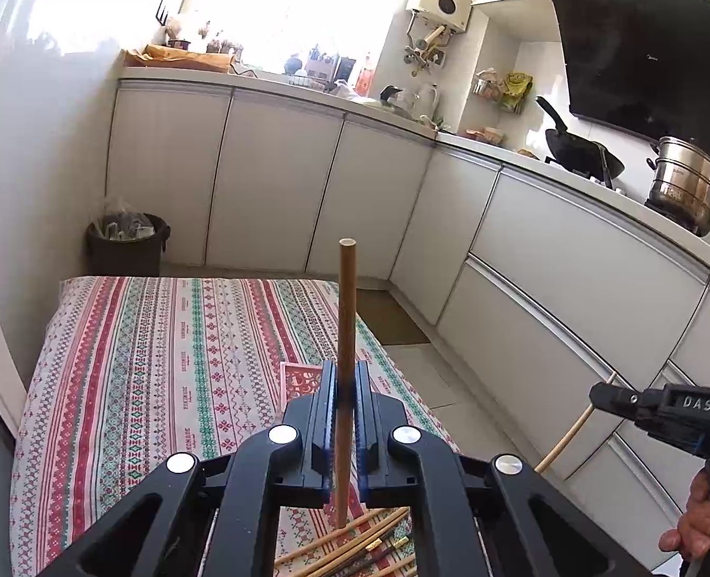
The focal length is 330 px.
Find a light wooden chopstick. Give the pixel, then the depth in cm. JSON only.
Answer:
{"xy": [346, 316], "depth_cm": 10.6}

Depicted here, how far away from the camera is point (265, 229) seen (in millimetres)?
1163

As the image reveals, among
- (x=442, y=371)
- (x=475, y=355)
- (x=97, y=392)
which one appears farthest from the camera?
(x=442, y=371)

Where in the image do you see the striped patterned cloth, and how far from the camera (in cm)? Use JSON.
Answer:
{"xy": [161, 369], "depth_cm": 40.2}

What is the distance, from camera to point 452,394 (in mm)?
1033

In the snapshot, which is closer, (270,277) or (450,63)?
(270,277)

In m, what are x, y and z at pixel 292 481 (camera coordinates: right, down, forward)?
(-0.014, 0.042, 0.063)

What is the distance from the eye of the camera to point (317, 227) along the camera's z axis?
4.080 ft

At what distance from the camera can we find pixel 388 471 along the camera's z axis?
6.7cm

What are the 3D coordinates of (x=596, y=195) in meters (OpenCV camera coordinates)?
(0.601, -0.230, 0.627)

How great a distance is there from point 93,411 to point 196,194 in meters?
0.871

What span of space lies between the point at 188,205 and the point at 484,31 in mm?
1650

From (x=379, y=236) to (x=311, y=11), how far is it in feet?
4.286

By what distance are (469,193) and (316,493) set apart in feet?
3.782

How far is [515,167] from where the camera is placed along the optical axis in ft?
2.895

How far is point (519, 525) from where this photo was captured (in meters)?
0.043

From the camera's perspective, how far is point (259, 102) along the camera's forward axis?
915 mm

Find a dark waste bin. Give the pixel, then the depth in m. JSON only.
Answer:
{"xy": [127, 244], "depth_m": 0.730}

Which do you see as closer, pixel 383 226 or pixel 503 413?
pixel 503 413

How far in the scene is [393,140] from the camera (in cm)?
116.1
